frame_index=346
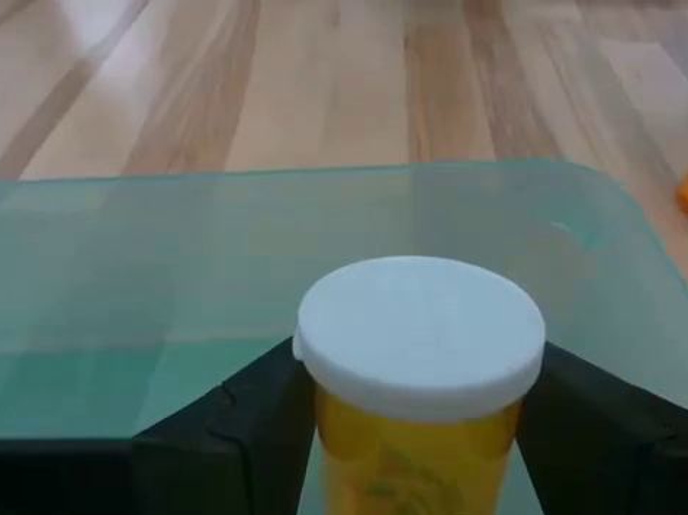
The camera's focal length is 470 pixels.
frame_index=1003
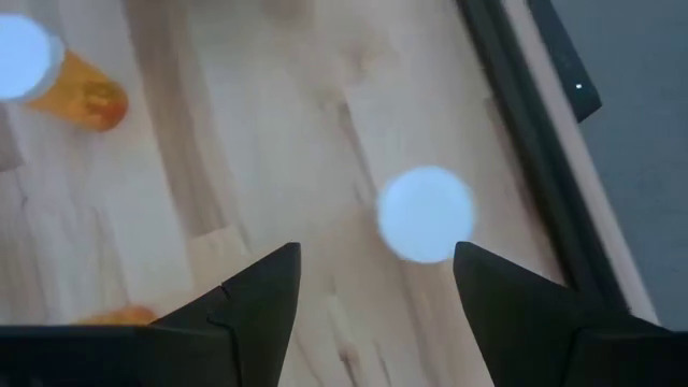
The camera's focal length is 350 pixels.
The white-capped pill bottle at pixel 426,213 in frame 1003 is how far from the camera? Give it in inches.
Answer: 6.4 in
